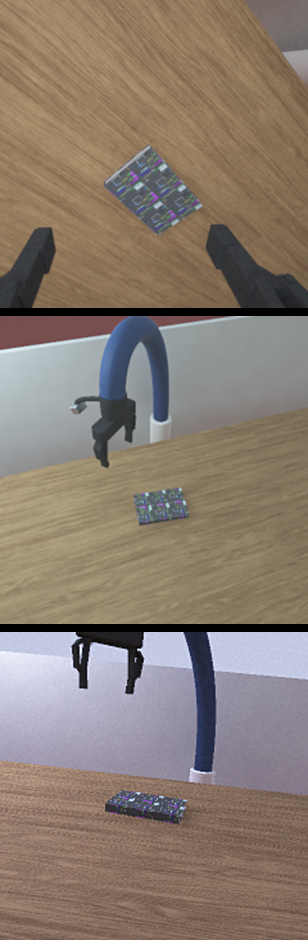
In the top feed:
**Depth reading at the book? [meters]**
0.413

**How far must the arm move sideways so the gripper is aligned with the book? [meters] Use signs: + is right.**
0.059

